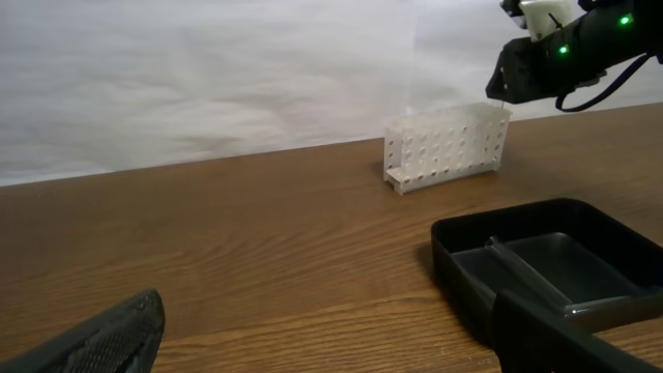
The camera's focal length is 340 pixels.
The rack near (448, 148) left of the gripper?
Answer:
no
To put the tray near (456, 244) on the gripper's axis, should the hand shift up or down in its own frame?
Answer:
down
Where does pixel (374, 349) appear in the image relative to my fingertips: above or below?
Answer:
below
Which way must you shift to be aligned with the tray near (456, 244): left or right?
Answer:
right
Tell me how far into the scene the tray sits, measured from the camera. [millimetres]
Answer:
360
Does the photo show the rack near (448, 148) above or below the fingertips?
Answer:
above
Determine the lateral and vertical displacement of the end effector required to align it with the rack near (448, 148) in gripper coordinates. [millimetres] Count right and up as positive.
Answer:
(152, -91)
